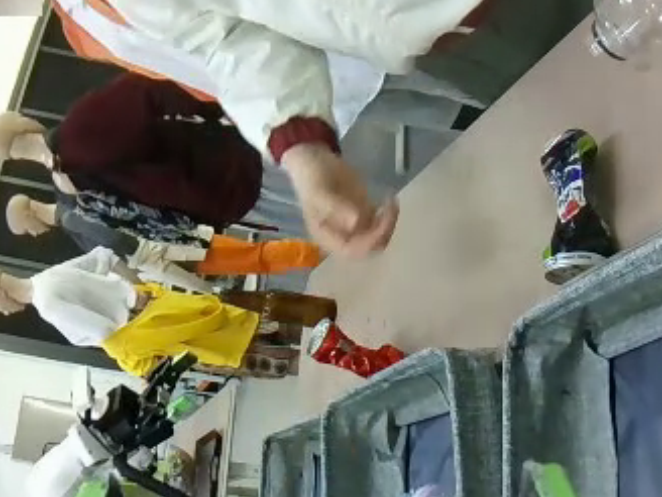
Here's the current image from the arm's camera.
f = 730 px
(1) The dark can at (572, 221) — depth?
Options: 244 millimetres | 573 millimetres | 374 millimetres | 878 millimetres
Solution: 573 millimetres
(2) Compute the depth of point (281, 489) in camera coordinates.
Options: 540 millimetres | 1105 millimetres
Solution: 1105 millimetres
(3) Point (390, 415) or point (225, 162): which one is nearer the camera?
Options: point (390, 415) | point (225, 162)
Solution: point (390, 415)
(4) Judging by depth only, is point (513, 31) nearer to the viewer than point (122, 229)?
Options: No | Yes
Solution: Yes
(5) Depth reading at point (114, 318)?
Options: 419 millimetres | 761 millimetres | 2511 millimetres | 1382 millimetres
Solution: 2511 millimetres
